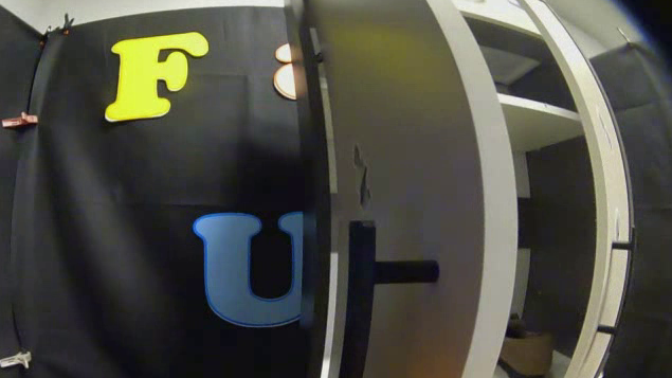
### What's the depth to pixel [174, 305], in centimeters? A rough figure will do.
Pixel [174, 305] has a depth from the camera of 69 cm.

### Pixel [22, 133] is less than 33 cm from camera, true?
no

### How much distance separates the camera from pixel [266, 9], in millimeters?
Pixel [266, 9] is at a depth of 923 mm.

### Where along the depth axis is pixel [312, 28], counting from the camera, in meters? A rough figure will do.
The estimated depth of pixel [312, 28] from the camera is 0.39 m.

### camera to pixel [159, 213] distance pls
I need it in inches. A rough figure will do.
Measured from the camera, pixel [159, 213] is 28 in away.

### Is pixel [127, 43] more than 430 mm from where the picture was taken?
yes

